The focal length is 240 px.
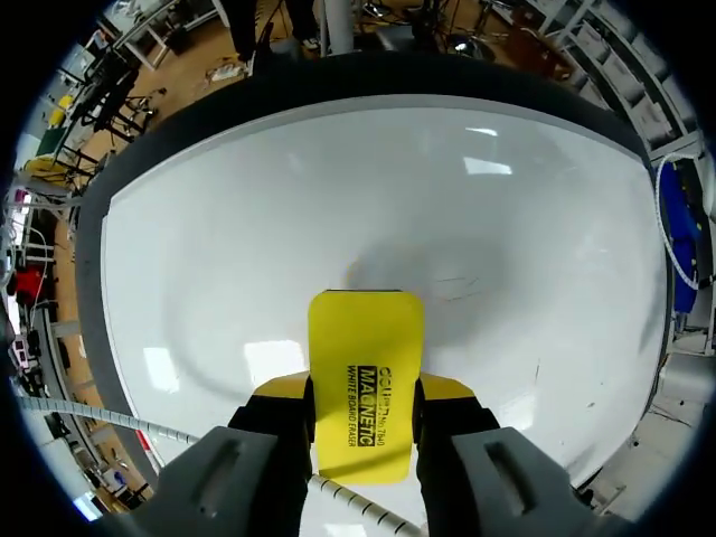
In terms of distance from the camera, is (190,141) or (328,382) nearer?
(328,382)

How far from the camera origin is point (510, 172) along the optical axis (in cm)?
14.8

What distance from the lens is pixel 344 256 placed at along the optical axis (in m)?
0.15

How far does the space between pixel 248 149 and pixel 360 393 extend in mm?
183

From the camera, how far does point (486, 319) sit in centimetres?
14.7

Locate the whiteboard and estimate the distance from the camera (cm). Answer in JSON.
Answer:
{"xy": [336, 201], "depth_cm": 15.0}

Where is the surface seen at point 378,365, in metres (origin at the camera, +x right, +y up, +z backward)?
(0.006, -0.035, -0.087)

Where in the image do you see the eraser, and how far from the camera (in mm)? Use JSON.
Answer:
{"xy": [367, 377], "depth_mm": 86}

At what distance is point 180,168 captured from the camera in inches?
5.99

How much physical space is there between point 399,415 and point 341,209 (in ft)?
0.40

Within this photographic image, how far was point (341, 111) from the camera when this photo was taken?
0.15 metres

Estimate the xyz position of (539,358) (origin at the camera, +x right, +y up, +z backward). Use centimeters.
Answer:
(14.5, -7.0, -14.6)

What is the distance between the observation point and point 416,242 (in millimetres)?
149

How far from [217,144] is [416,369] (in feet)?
0.72

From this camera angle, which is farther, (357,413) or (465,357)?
(465,357)

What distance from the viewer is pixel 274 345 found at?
14.9 cm

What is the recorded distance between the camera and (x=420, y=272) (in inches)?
5.84

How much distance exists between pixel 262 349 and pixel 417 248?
0.415 feet
